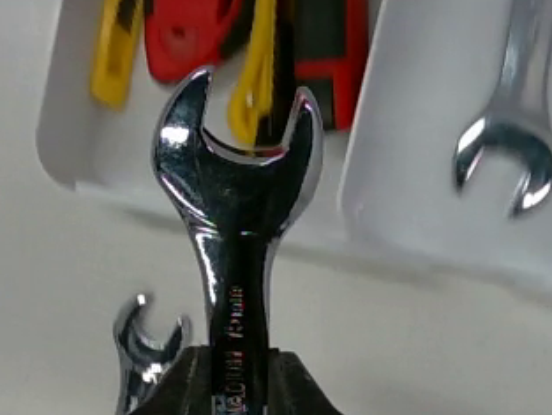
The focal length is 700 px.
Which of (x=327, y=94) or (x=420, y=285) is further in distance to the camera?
(x=420, y=285)

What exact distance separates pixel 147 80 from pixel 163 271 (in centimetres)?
7.2

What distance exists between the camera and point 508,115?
23.9 centimetres

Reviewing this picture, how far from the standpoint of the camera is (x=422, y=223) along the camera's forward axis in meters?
0.24

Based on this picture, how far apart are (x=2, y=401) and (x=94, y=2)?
0.530ft

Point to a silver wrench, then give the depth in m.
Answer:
[231,182], 0.132 m

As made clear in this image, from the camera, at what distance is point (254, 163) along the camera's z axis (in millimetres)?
132

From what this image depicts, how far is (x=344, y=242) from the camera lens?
245 millimetres

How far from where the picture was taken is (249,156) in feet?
0.44

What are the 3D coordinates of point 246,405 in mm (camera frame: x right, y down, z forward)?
(-6, 37, 128)

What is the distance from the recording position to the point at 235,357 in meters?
0.13

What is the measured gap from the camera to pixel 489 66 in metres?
0.24

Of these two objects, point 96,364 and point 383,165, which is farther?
point 96,364

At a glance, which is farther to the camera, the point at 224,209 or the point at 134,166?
the point at 134,166

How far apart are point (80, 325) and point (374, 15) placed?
16.0 cm

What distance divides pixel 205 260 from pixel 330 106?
9.9 centimetres

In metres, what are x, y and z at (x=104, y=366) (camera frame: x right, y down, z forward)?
(-0.068, 0.063, 0.267)

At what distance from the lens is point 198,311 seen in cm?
26.1
